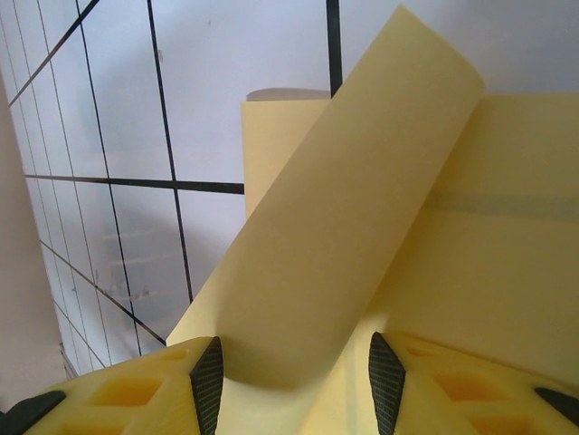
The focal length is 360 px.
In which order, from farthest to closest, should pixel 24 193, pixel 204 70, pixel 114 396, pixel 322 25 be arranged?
pixel 24 193 > pixel 204 70 > pixel 322 25 > pixel 114 396

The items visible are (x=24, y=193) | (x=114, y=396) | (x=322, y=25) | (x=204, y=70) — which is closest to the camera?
(x=114, y=396)

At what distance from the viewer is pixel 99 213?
0.27m

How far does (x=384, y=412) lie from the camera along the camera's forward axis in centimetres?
7.6

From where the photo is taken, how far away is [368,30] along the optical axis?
81mm

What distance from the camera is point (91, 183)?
273mm

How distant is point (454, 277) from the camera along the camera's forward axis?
0.08m

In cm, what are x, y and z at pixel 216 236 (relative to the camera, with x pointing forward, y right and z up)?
(14.9, -3.0, -0.6)

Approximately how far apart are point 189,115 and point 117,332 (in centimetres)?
23.8

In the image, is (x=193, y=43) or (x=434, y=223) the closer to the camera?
(x=434, y=223)

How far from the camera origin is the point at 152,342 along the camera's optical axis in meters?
0.24

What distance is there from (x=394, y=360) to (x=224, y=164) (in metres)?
0.09

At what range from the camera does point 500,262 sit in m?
0.07

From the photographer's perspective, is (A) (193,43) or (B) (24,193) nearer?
(A) (193,43)

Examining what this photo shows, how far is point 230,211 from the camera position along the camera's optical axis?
0.452 ft

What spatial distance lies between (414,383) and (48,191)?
47.3 cm

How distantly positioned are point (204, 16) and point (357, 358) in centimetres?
12.4

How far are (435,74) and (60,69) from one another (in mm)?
307

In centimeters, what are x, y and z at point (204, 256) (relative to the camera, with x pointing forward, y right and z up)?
(16.1, -3.8, -1.6)

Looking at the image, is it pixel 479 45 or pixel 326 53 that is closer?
pixel 479 45

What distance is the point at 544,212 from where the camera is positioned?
0.06 m

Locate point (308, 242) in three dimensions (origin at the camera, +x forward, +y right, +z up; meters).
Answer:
(0.076, 0.004, -0.004)

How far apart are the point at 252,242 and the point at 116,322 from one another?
27.3cm
